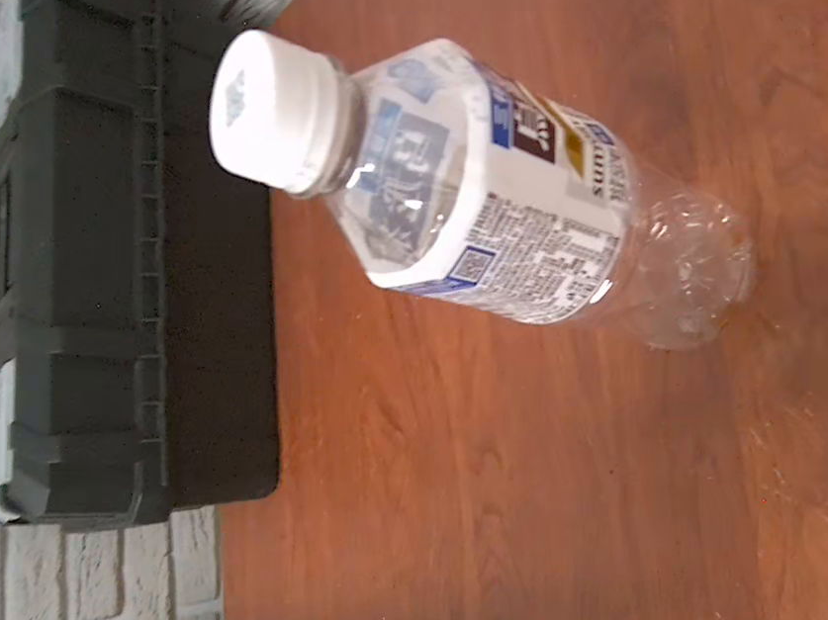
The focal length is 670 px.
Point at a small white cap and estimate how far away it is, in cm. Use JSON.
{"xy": [278, 90], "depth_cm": 14.4}
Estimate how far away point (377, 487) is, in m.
0.464
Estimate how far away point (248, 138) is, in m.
0.149
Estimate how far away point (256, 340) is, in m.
0.553
